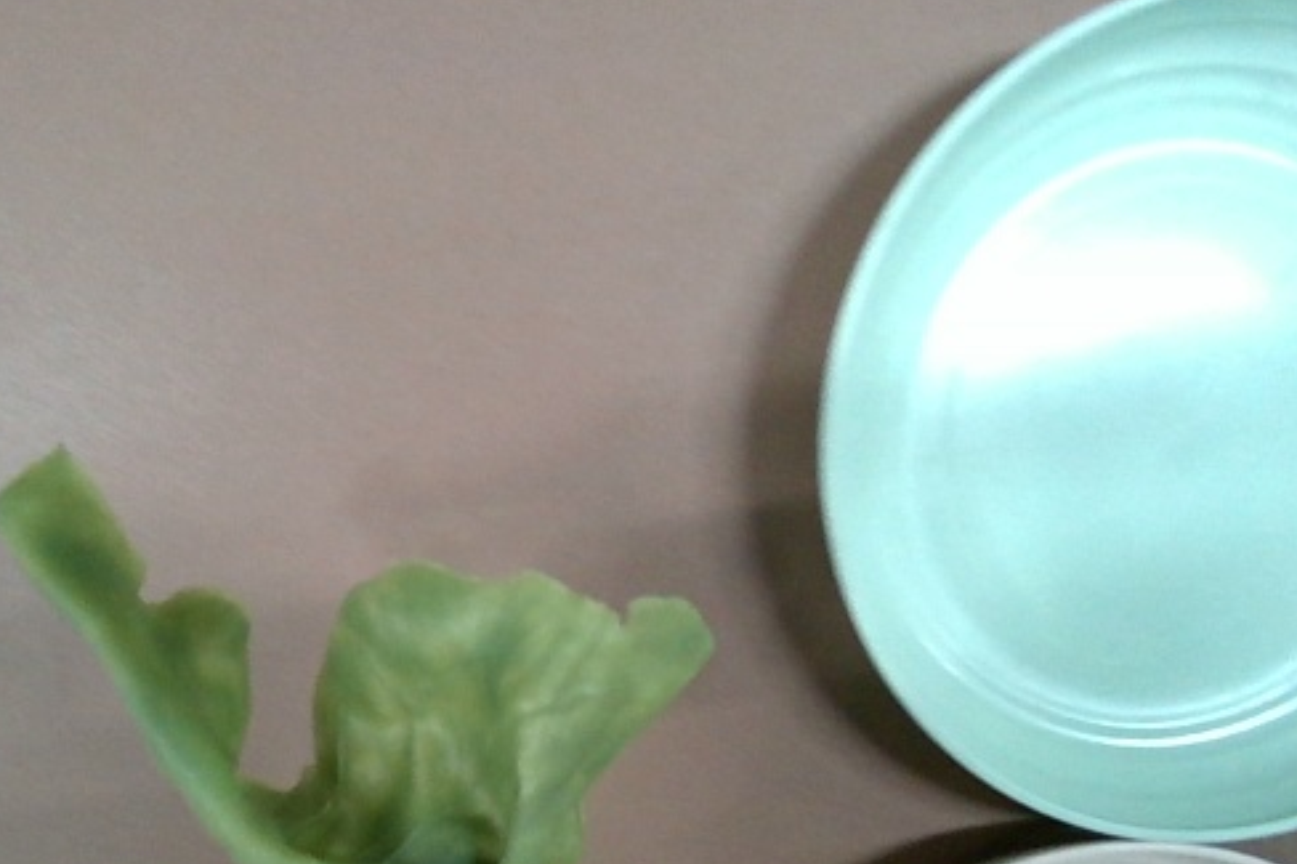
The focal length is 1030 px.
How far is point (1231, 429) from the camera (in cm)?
25.1
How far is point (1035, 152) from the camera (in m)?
0.232
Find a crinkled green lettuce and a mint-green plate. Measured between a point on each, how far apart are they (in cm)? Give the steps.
Crinkled green lettuce: at (477, 703), depth ≈ 13.6 cm
Mint-green plate: at (1109, 378), depth ≈ 24.8 cm
Difference across the image ≈ 15.9 cm
Depth difference = 24.8 − 13.6 = 11.2 cm
Distance = √(difference across the image² + depth difference²) = √(15.9² + 11.2²) = 19.4 cm
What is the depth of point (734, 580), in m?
0.258
